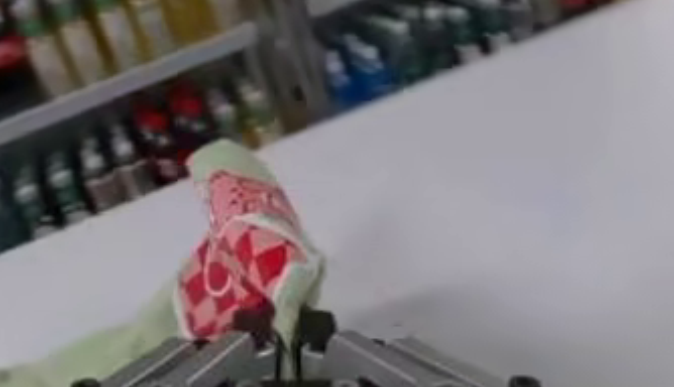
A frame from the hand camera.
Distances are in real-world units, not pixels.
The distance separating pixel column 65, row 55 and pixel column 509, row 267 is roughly 110.1 centimeters.
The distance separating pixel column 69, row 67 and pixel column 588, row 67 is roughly 99.4 centimeters.
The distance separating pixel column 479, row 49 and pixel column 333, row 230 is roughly 118.2 centimeters.
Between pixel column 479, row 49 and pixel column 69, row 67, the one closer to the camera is pixel column 69, row 67.
